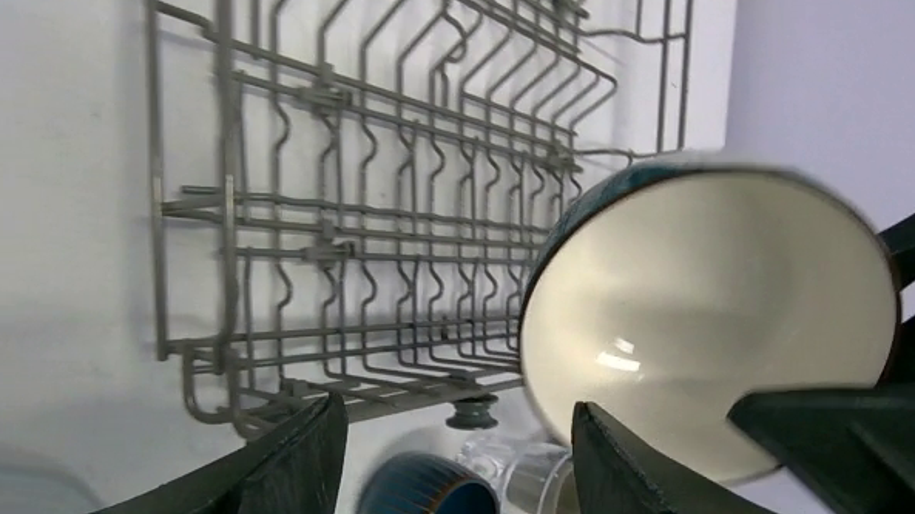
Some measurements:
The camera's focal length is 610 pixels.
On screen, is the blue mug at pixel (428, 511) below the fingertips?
Yes.
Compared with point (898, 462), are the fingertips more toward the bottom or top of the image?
Top.
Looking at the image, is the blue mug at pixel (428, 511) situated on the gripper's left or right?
Left.
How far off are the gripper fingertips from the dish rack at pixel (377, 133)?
Around 26.5 centimeters.
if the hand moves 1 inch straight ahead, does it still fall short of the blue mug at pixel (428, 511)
Yes.
